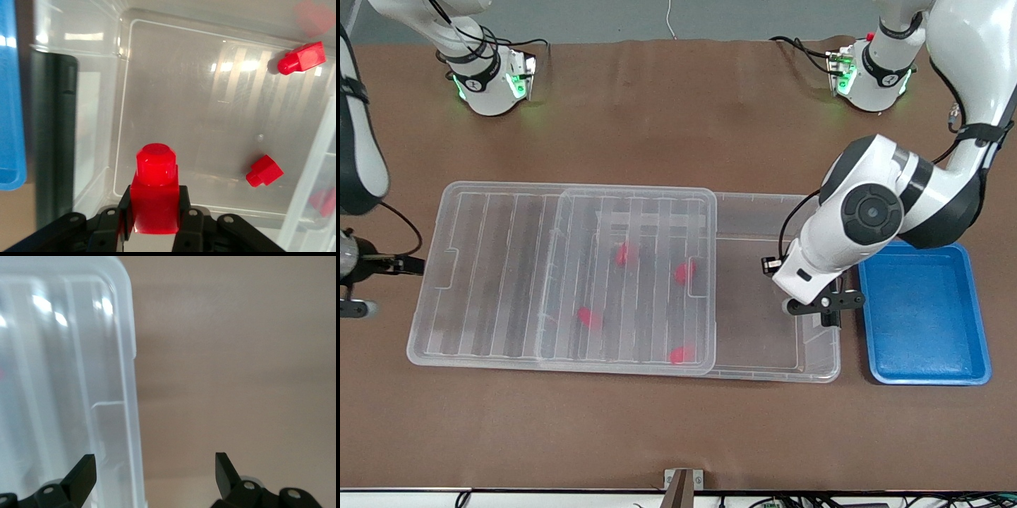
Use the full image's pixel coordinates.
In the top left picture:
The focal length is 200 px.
From this photo, how wide is the red block @ (x=154, y=189)?
Answer:
About 3.1 centimeters
What would a ruler say the red block @ (x=154, y=189) is, lengthwise?
Answer:
About 6.1 centimeters
How far back from the lens is the red block @ (x=154, y=189)?
Answer:
About 12.9 centimeters
